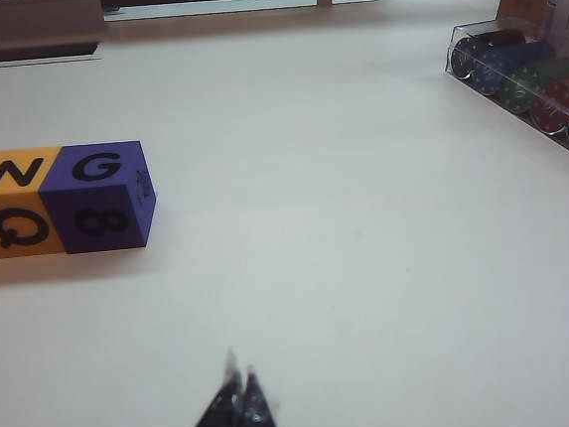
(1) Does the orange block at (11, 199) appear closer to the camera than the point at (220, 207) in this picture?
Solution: Yes
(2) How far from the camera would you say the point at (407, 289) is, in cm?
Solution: 26.0 cm or so.
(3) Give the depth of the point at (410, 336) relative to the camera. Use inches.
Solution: I'd say 9.3 in.
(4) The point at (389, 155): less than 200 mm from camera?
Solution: No
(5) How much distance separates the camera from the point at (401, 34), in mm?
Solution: Around 588 mm.
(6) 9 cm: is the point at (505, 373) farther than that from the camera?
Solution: Yes
